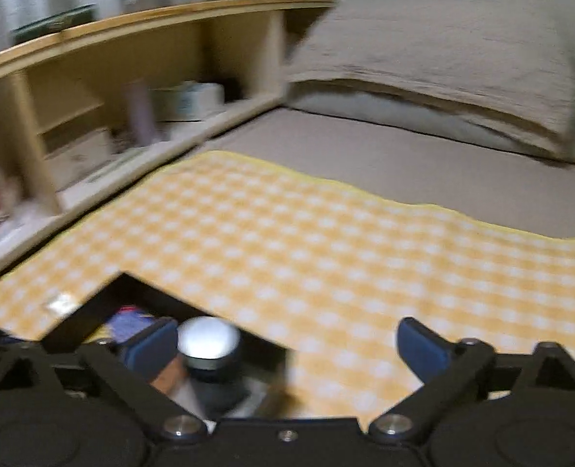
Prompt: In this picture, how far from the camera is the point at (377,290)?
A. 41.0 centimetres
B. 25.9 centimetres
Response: A. 41.0 centimetres

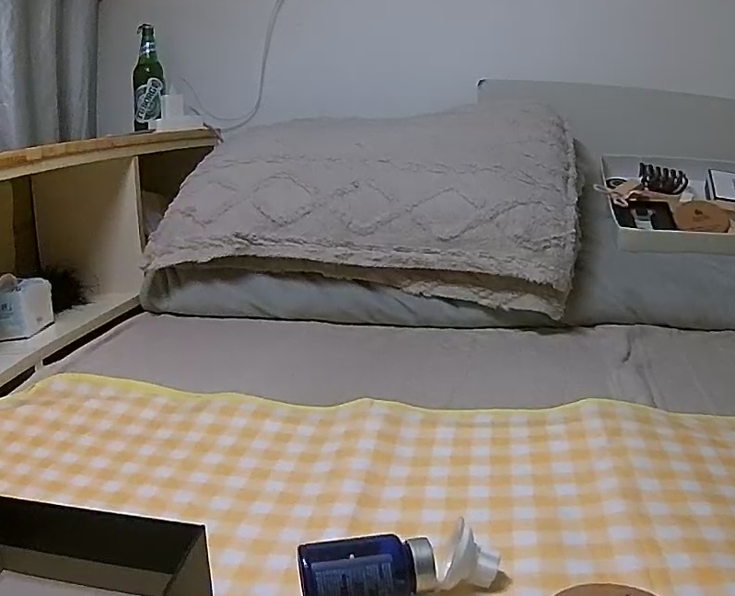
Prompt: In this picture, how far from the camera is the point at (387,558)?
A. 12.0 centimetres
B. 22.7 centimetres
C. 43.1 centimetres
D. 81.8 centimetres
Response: C. 43.1 centimetres

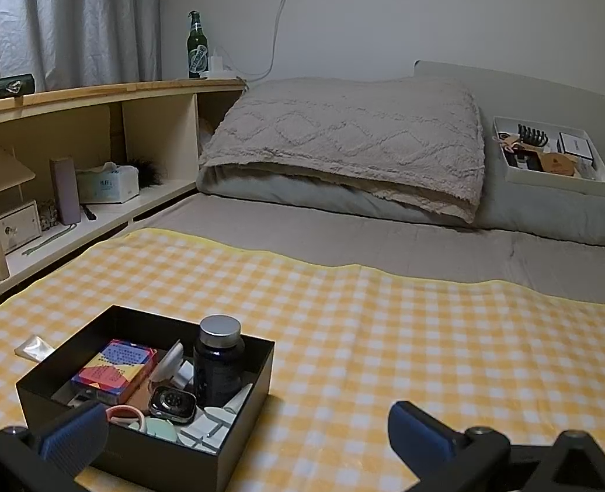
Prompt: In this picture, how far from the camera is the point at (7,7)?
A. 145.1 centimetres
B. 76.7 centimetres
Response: B. 76.7 centimetres

